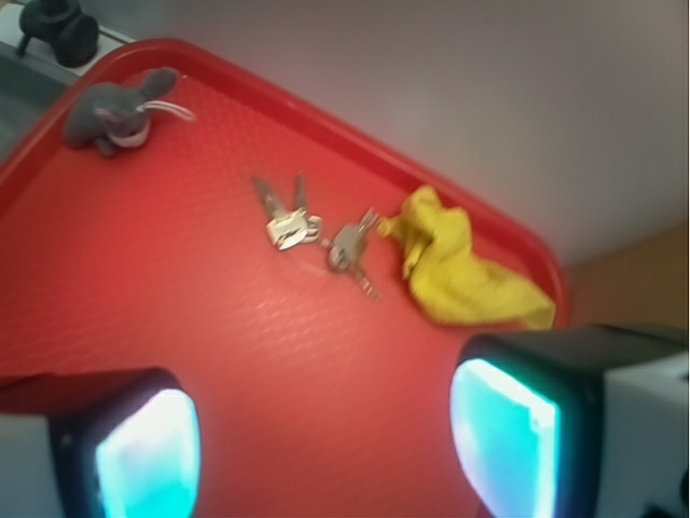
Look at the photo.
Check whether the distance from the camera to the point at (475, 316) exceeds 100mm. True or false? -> true
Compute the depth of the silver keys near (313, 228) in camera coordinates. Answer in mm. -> The silver keys near (313, 228) sits about 259mm away.
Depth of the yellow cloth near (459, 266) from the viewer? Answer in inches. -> Roughly 9in.
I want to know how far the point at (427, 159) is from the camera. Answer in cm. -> The point at (427, 159) sits about 28cm away.
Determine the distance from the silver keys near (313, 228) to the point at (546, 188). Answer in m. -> Roughly 0.18m in a straight line.
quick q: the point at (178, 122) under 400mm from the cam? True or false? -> true
